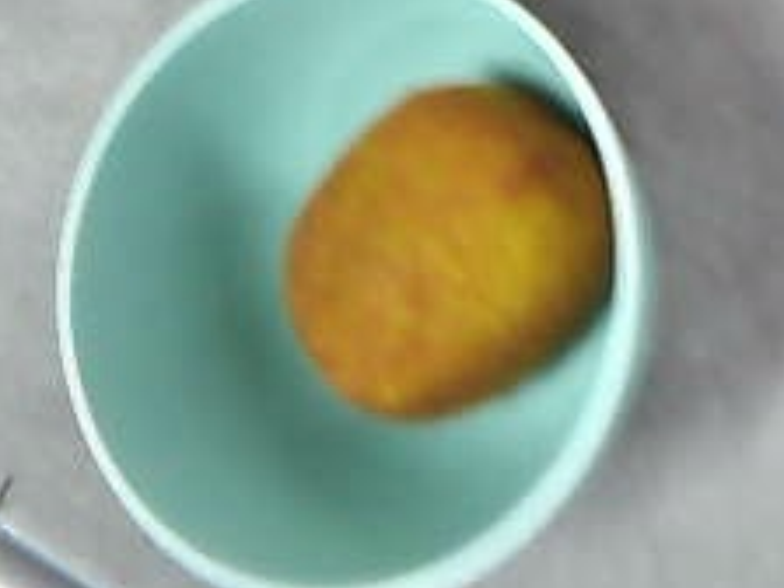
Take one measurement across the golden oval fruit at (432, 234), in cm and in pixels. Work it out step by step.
True size ≈ 5.6 cm
Opposite edges: (348, 150), (553, 355)
Size in pixels = √((553 − 348)² + (355 − 150)²) = 290 px
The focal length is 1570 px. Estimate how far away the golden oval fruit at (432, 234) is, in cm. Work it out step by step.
Distance from the camera = focal length × true size / size in pixels = 1570 × 5.6 / 290 = 30.3 cm
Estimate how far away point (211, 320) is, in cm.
33.1
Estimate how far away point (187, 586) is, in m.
0.356
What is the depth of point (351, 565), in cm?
29.0
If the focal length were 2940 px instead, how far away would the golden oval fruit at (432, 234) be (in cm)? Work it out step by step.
Distance from the camera = focal length × true size / size in pixels = 2940 × 5.6 / 290 = 56.8 cm
